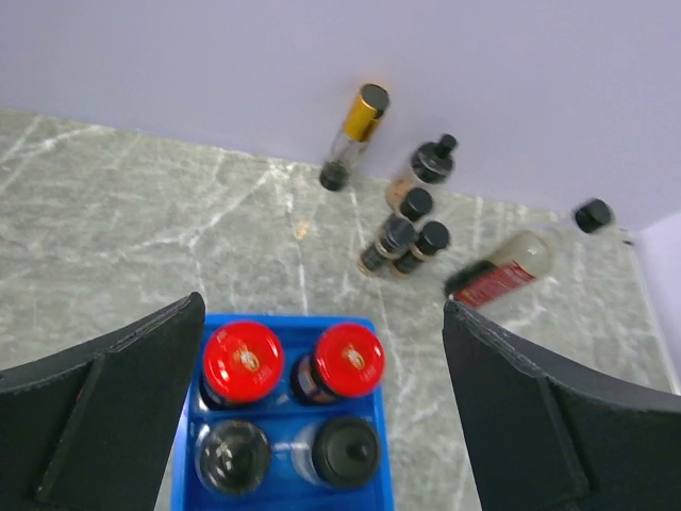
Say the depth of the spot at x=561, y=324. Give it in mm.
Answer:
About 664 mm.
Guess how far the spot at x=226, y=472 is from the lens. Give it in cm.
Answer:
About 32.8 cm.
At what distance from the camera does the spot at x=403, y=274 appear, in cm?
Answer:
About 58.7 cm.
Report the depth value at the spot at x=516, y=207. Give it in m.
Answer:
About 0.742 m.
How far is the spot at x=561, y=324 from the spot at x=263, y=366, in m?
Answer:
About 0.525 m.
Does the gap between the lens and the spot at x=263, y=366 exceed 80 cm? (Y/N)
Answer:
N.
